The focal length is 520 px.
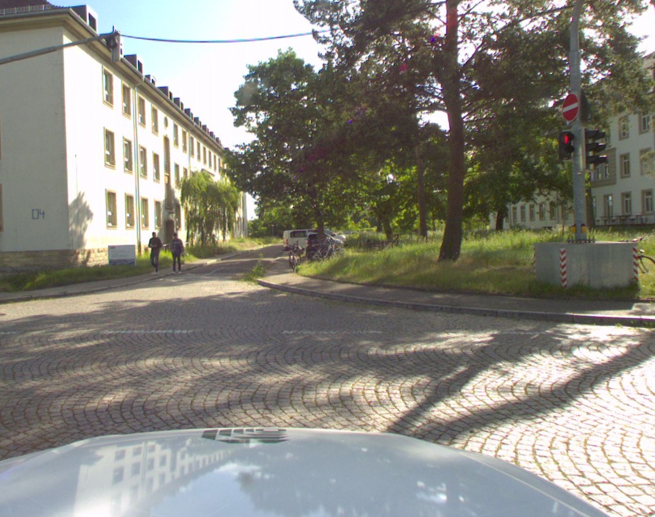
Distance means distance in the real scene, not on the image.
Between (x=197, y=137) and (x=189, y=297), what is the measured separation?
41479mm

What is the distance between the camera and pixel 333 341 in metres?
7.19

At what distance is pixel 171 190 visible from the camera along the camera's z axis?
132 ft

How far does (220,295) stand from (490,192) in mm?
47419

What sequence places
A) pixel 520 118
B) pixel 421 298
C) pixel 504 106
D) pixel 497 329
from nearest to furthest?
pixel 497 329
pixel 421 298
pixel 504 106
pixel 520 118

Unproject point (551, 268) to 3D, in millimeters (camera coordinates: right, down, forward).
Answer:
(4598, 169, 12057)

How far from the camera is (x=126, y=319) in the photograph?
9.20 metres

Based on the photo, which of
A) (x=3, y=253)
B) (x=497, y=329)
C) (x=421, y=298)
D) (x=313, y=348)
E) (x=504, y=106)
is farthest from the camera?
(x=3, y=253)

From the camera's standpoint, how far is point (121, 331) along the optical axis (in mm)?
7966

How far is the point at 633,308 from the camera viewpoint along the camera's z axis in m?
10.1

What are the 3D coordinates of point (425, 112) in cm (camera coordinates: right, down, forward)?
(261, -408, 1513)

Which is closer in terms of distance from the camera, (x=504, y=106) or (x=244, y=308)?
(x=244, y=308)

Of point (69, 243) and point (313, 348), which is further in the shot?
point (69, 243)

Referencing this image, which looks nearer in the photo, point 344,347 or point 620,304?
point 344,347

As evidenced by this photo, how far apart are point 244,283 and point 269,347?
399 inches

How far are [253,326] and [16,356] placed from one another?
11.8ft

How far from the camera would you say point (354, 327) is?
8.43m

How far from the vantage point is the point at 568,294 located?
37.6 feet

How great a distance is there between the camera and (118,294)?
13761mm

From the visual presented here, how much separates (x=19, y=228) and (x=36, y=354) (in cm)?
1956

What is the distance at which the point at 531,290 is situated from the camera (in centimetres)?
1180

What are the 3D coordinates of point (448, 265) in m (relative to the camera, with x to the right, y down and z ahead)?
(3.64, 0.21, 17.39)

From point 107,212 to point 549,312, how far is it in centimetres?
2369
